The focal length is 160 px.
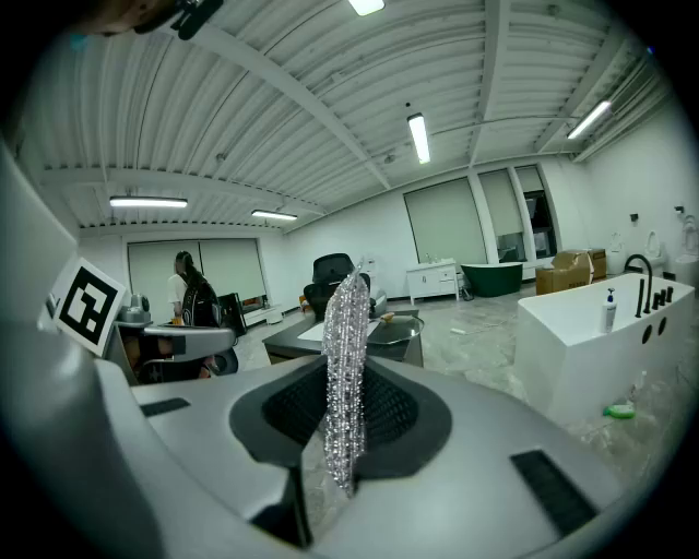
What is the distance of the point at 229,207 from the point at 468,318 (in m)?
5.007

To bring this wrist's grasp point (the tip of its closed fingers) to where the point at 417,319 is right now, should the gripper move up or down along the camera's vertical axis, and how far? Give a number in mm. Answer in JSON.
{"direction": "down", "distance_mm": 156}

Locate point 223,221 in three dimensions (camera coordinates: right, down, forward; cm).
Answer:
(-323.9, -143.4, 355.9)

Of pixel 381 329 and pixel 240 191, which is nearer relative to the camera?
pixel 381 329

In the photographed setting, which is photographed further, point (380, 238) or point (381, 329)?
point (380, 238)

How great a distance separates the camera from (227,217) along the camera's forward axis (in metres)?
3.474

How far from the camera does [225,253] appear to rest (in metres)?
3.880

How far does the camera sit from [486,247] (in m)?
3.021

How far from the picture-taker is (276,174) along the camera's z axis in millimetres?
2444

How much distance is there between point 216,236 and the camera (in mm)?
3566

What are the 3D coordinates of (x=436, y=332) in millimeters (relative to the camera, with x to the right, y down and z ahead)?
(1180, 754, 1997)

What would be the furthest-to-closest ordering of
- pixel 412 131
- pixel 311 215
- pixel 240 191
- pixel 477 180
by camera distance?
1. pixel 311 215
2. pixel 477 180
3. pixel 240 191
4. pixel 412 131

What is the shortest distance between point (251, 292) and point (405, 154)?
5187mm

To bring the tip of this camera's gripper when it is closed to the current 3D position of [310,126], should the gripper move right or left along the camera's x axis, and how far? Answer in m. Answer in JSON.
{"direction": "left", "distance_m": 0.463}

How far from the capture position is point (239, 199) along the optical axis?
113.44 inches

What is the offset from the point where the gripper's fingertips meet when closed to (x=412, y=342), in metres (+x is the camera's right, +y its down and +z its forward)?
(0.262, 0.210, 0.501)

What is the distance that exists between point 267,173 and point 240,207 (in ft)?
4.699

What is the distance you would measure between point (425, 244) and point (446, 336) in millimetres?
2453

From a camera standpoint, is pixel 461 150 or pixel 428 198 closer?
pixel 461 150

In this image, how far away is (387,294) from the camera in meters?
4.090

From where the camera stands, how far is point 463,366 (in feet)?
3.991

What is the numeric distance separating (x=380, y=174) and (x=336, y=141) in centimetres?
122.4

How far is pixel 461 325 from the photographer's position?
1.954 m

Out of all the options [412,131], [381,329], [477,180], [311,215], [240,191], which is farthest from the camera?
[311,215]

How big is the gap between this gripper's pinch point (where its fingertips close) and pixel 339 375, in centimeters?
1.7

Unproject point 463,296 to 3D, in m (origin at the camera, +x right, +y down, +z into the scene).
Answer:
(2.324, 0.406, 2.919)

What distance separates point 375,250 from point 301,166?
2.528m
